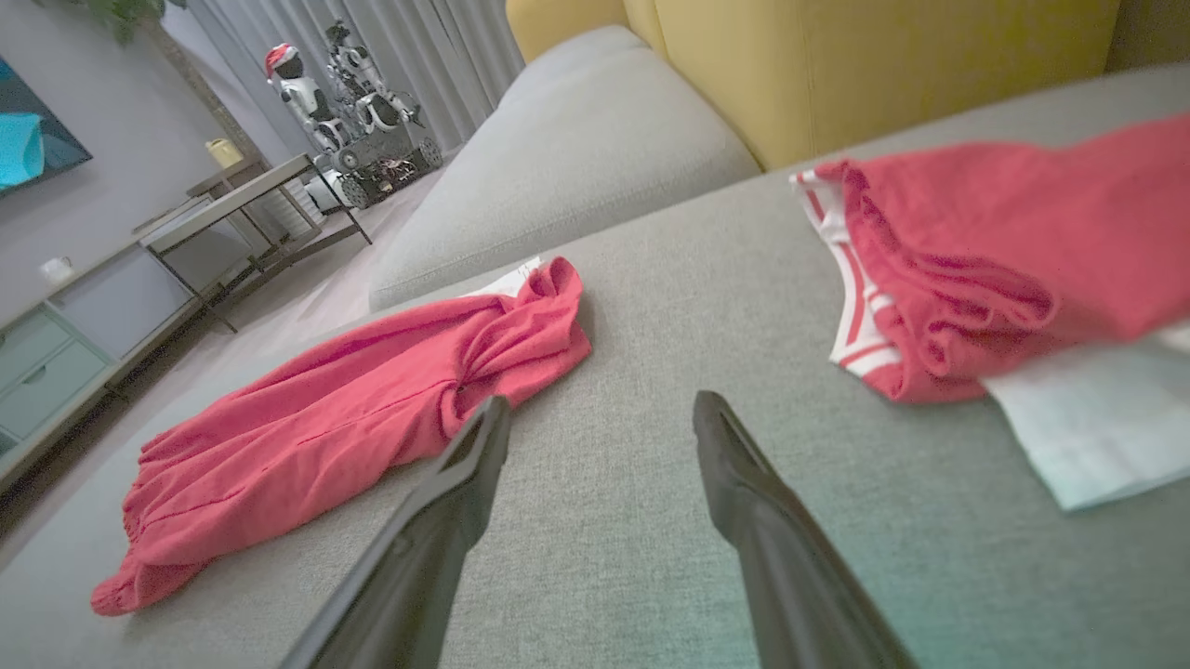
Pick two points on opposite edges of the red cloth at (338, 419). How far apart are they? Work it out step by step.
Physical size ≈ 27.4 cm
Opposite edges: (126, 531), (580, 293)
Apparent size = √((580 − 126)² + (531 − 293)²) = 513 px
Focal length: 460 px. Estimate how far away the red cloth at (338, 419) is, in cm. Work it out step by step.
Distance = focal length × physical size ÷ apparent size = 460 × 27.4 ÷ 513 = 24.6 cm
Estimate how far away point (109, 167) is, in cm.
215.2
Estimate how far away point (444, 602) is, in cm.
7.1
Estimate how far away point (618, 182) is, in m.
0.544
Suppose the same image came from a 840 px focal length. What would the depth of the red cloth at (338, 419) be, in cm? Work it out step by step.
Distance = focal length × physical size ÷ apparent size = 840 × 27.4 ÷ 513 = 44.9 cm
